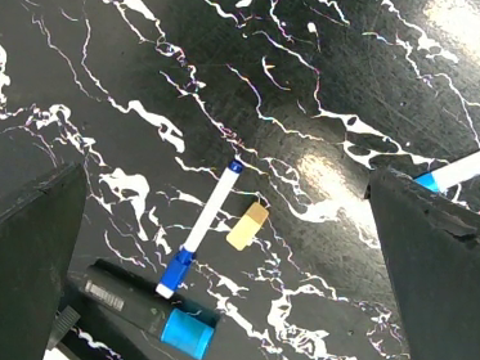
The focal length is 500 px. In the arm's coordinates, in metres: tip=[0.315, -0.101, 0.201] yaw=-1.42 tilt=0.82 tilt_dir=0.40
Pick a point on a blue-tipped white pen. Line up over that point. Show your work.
Blue-tipped white pen: pixel (175, 273)
Going straight down, the gripper lands at: (302, 120)
Gap right in the image ~ -0.087 m
Gap up in the image ~ -0.111 m
Image right, in the arm's axes = (cos(yaw), sin(yaw)) = (cos(-1.42), sin(-1.42)) = (0.150, -0.989)
Image up, in the arm's axes = (-sin(yaw), cos(yaw)) = (0.989, 0.150)
Move = gap right * image right + gap up * image up = -0.087 * (0.150, -0.989) + (-0.111) * (0.989, 0.150) = (-0.123, 0.069) m
Goal = tip + move = (0.315, -0.101) + (-0.123, 0.069) = (0.192, -0.032) m
Distance to move = sqrt((-0.123)**2 + 0.069**2) = 0.141 m
Lined up to begin with (within 0.02 m)? 0.141 >= 0.02, so no
